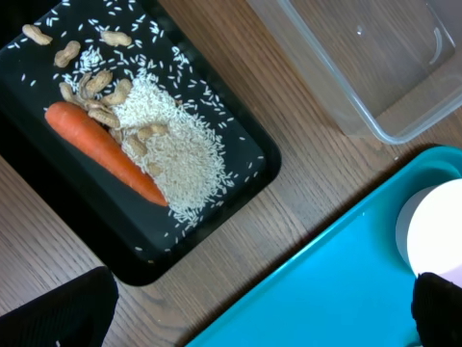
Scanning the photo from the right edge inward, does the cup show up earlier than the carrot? Yes
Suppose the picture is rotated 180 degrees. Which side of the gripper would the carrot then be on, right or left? Right
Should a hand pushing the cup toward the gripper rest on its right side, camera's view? Yes
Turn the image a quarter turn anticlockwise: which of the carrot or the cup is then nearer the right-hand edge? The cup
